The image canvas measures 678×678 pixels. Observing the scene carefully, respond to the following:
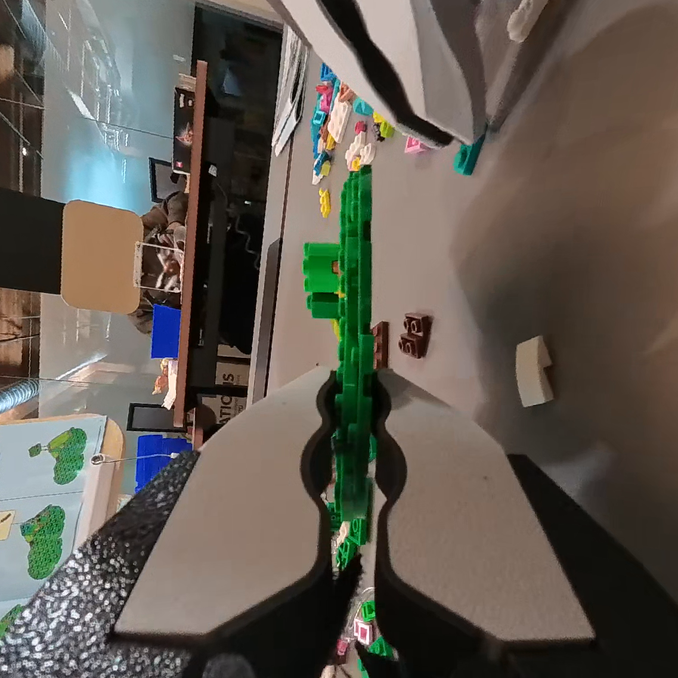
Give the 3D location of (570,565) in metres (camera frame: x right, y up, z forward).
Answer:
(0.035, -0.035, 0.068)

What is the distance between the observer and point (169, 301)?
198.4cm

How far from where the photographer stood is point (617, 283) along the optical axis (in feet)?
0.350

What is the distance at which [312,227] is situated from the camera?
407 millimetres

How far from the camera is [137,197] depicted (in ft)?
12.446

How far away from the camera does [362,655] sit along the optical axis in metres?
0.190

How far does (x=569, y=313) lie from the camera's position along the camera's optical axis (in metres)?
0.118

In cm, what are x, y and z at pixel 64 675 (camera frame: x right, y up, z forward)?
(-3.4, -4.1, 5.4)

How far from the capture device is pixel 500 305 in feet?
0.483

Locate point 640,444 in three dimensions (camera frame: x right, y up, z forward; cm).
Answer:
(6.1, -2.2, 9.3)

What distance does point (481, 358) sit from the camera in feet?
0.499

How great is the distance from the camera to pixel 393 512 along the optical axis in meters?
0.078
